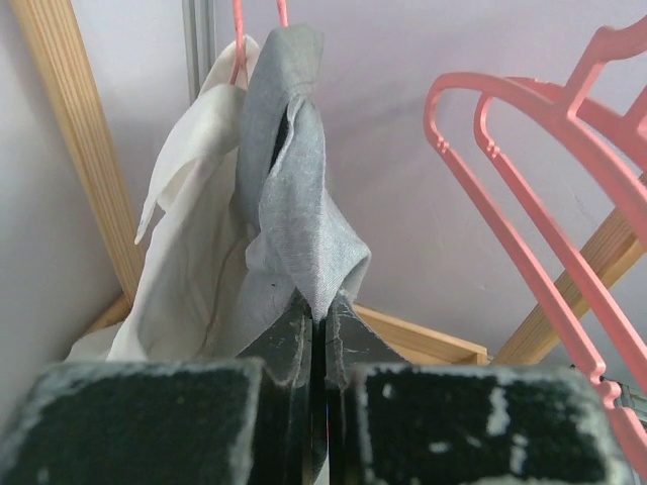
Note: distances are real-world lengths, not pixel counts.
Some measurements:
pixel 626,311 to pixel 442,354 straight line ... 28.4 centimetres.
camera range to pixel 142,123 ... 53.5 centimetres.
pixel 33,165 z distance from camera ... 41.3 centimetres.
